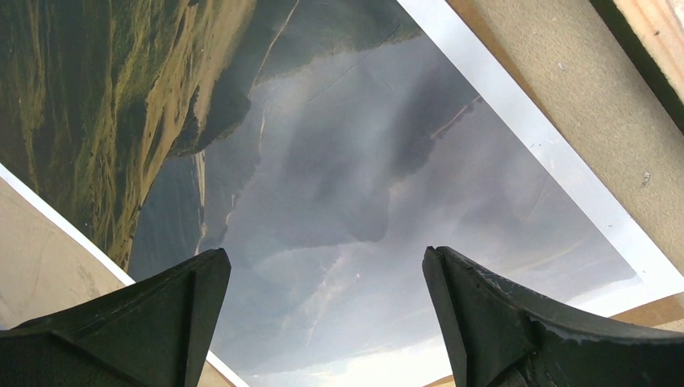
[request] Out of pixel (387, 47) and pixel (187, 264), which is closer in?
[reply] pixel (187, 264)
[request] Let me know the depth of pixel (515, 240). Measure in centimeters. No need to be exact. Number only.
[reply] 16
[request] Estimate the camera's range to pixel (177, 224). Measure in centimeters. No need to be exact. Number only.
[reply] 23
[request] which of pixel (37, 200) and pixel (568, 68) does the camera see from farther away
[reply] pixel (37, 200)
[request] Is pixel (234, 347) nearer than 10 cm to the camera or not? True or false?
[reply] false
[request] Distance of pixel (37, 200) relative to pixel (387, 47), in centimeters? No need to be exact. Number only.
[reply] 29
